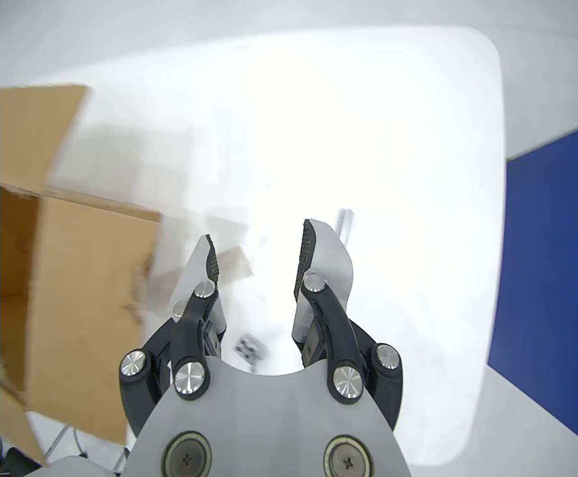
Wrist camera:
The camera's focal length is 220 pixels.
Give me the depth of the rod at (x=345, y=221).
28.7 cm
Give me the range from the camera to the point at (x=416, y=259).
26.6 cm
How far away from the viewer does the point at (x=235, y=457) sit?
4.4 cm
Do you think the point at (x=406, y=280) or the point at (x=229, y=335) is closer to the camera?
the point at (x=406, y=280)
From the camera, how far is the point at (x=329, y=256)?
9.7 cm
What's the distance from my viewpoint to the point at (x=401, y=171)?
27.3 cm
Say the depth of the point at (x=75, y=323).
19.5 cm
